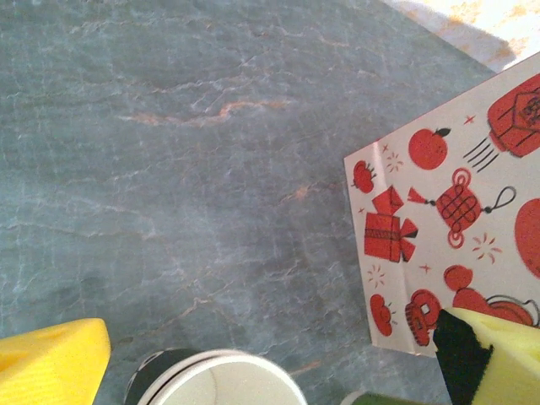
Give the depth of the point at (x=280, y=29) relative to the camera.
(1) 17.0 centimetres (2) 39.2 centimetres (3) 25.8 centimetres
(2) 39.2 centimetres
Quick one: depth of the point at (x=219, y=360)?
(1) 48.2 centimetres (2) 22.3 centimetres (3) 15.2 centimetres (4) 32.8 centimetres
(3) 15.2 centimetres
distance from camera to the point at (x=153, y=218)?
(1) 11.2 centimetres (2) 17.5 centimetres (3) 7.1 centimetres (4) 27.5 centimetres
(4) 27.5 centimetres
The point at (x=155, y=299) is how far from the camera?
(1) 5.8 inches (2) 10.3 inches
(2) 10.3 inches
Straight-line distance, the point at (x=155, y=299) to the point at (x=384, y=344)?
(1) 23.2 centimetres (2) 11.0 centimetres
(1) 23.2 centimetres
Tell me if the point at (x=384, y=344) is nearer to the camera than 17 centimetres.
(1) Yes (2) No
(2) No
